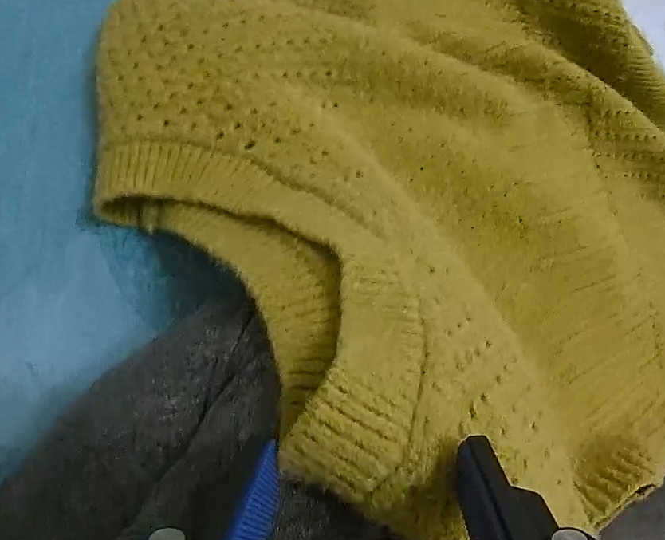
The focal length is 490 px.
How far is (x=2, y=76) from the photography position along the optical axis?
8.67 inches

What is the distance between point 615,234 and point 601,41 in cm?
15.0

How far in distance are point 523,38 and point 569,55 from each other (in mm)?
44

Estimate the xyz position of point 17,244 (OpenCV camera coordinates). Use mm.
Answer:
(-161, -17, 213)

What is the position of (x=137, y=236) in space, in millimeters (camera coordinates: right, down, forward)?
(-98, -18, 233)

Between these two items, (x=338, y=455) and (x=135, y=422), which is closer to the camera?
(x=338, y=455)

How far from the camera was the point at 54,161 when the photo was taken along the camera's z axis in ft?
0.737

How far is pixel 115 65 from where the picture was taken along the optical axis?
0.213 m

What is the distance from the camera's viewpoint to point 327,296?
16.3 centimetres

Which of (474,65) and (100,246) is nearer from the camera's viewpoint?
(100,246)

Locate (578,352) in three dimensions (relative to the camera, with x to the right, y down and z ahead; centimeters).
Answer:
(15.9, 5.2, 28.5)

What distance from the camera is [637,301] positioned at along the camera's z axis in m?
0.308

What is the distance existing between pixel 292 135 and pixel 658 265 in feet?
0.996

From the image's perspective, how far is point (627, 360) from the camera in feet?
0.971

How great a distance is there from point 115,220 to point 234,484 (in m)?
0.176

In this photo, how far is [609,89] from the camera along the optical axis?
0.307m

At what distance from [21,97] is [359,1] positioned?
20.7cm

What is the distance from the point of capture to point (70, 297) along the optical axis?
0.712ft

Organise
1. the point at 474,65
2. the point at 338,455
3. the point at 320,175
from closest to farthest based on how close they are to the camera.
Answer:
the point at 338,455
the point at 320,175
the point at 474,65

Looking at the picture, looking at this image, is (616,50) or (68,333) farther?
(616,50)

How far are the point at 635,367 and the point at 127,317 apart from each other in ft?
1.079

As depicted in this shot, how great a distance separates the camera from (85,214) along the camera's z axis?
0.226 metres

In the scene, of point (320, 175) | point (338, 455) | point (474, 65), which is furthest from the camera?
point (474, 65)
